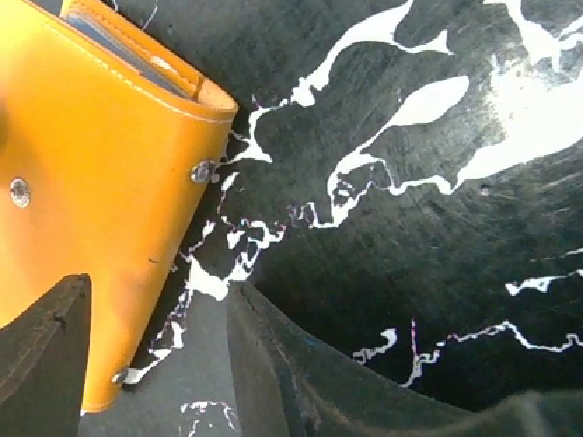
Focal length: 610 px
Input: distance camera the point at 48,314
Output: Close to 0.107 m.
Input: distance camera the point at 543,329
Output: Close to 0.116 m.
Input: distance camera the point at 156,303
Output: Close to 0.165 m.
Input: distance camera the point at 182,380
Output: Close to 0.171 m.
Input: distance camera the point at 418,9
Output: Close to 0.119 m.
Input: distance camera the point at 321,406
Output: Close to 0.074 m.
